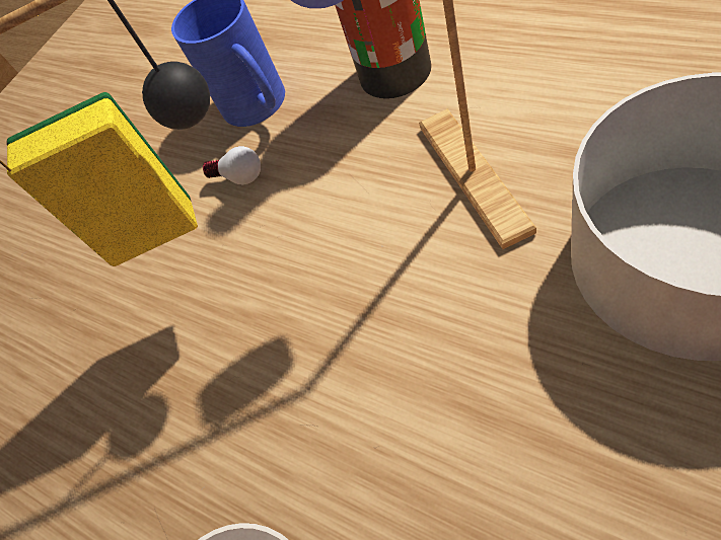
closer to camera: the mug near (229, 57) or the ball near (175, 95)?
Answer: ball
Between the sponge near (101, 179) and the bulb near (235, 166), which is further from where the shot was taken?
Answer: bulb
What's the distance to the spot at pixel (648, 143) from the camera position (cm)? Digits only.
Answer: 45.4
I need to know which is nearer the camera, the spot at pixel (100, 228) or the spot at pixel (455, 108).
Answer: spot at pixel (100, 228)
What is the range offset of the spot at pixel (220, 83) behind the spot at pixel (648, 174) (cm)? Digits only.
Answer: 11.0
How far back from the lens is the spot at pixel (235, 44) (cm)? Digits only.
Answer: 56.0
Checking: how far is the bulb near (235, 166) from the sponge near (101, 179) (cm)? Digits only.
Answer: 19.3
Range to the spot at pixel (616, 244) (cm)? Digits only.
Answer: 45.7
